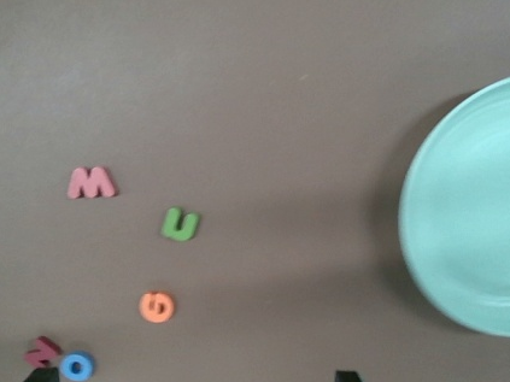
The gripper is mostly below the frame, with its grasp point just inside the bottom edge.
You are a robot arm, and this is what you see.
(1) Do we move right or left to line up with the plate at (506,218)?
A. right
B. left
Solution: A
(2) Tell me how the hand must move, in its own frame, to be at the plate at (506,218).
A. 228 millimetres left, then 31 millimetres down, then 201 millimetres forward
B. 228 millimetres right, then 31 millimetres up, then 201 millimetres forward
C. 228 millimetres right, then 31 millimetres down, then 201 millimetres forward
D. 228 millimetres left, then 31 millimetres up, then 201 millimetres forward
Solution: B
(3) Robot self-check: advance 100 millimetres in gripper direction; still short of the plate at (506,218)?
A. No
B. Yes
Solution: B
